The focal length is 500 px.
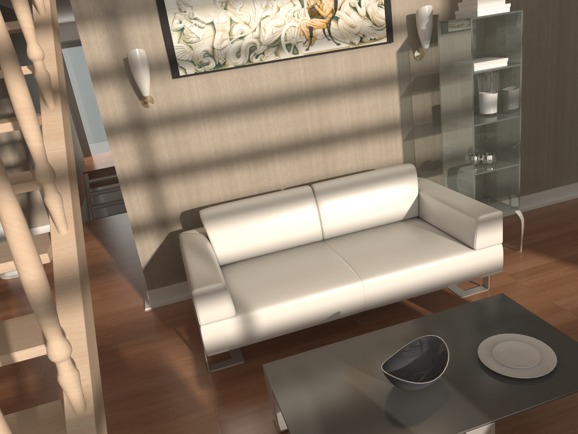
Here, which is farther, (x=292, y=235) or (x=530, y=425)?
(x=292, y=235)

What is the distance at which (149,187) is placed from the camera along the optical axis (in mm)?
3325

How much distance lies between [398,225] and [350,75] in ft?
3.60

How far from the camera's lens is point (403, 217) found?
11.0 ft

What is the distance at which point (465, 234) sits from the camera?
9.47 feet

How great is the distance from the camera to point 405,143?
376cm

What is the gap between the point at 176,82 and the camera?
3.18 metres

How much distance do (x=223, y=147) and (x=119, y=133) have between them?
0.66 m

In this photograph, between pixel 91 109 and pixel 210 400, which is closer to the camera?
pixel 210 400

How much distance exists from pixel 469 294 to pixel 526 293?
330 mm

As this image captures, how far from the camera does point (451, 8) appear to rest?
3.54 meters

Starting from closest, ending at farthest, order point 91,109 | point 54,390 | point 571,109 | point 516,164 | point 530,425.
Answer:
point 530,425 → point 54,390 → point 516,164 → point 571,109 → point 91,109

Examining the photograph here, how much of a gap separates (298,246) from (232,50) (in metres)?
1.32

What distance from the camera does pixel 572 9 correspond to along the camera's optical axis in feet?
12.5

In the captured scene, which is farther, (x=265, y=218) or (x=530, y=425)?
(x=265, y=218)

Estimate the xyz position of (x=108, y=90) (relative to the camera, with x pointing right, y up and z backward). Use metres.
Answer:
(-1.11, 0.78, -3.08)

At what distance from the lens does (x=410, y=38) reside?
352cm

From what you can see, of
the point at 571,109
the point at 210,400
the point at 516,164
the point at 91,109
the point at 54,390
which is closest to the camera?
the point at 210,400

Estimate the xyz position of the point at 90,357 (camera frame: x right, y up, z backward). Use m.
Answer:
(-0.53, -0.38, -1.34)

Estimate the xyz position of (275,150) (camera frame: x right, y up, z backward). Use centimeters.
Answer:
(-10, 46, -349)

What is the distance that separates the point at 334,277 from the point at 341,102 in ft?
4.53

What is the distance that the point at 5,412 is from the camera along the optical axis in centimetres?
268

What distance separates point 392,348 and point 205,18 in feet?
7.34
